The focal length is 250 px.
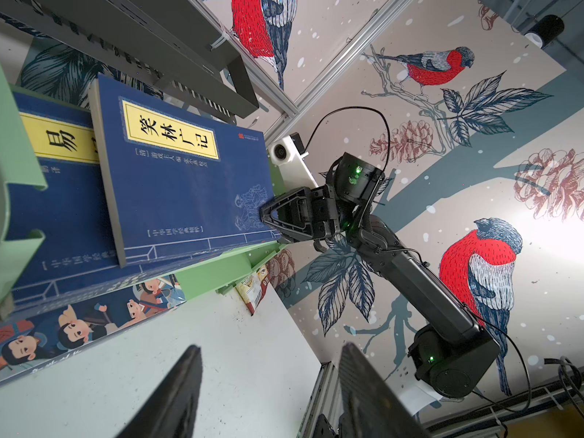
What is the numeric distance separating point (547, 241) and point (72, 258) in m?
0.924

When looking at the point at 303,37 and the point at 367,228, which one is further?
the point at 303,37

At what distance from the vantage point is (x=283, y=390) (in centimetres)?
63.5

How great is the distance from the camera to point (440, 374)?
0.421 m

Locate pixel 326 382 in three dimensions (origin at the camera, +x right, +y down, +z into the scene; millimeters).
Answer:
(103, 478, 794)

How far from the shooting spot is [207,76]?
32.2cm

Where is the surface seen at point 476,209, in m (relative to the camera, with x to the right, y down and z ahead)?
(0.487, -0.025, 0.706)

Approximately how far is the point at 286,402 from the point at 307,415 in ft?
0.280

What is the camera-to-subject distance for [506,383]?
0.728 meters

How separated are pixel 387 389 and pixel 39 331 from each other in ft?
0.992

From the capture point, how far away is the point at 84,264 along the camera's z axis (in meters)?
0.136

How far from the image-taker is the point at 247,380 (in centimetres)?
56.2

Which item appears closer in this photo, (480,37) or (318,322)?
(480,37)

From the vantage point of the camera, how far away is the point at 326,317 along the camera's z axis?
0.886m

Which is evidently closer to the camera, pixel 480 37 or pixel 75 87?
pixel 75 87

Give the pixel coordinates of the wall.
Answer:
(565,243)

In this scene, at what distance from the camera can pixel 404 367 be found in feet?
1.685

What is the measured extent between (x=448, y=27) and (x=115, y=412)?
106.8 centimetres
